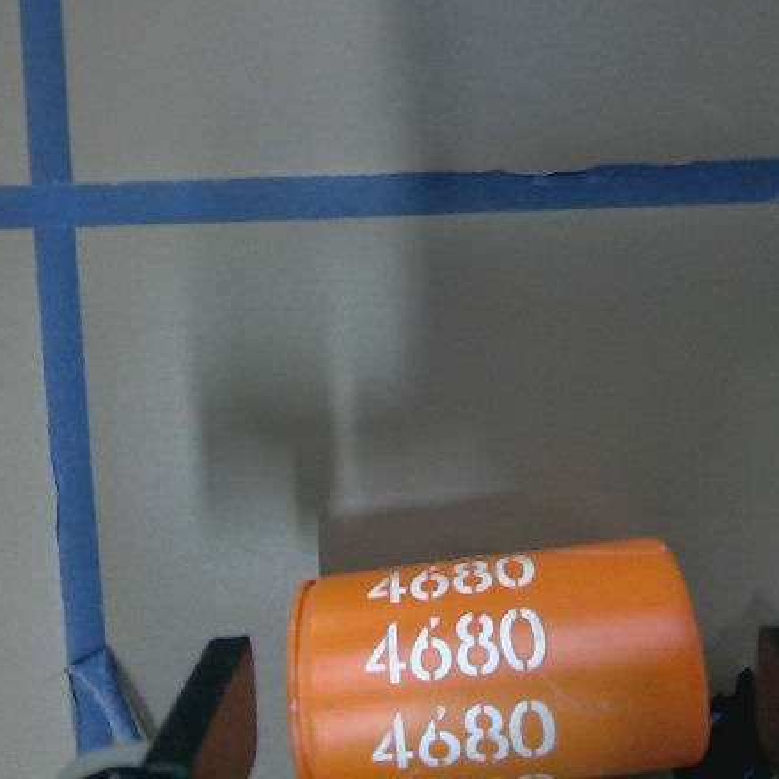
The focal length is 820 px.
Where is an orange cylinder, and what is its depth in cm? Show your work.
Position in the image: (529, 664)
Edge pixels: (289, 696), (700, 649)
Apparent span = √((700 - 289)² + (696 - 649)²) = 414 px
Actual span ≈ 7.3 cm
Depth = focal length · actual span / apparent span = 820 · 7.3 / 414 = 14.5 cm
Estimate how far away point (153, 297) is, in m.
0.190
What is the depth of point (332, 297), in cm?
19.1
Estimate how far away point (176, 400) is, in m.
0.193
